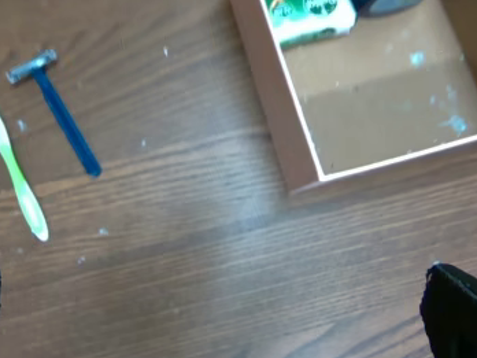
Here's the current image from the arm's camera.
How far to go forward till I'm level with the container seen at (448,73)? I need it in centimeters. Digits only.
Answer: 29.0
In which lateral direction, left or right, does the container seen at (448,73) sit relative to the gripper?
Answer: right
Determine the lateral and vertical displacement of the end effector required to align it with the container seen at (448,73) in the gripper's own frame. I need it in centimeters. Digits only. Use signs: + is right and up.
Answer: [20.7, -5.8]
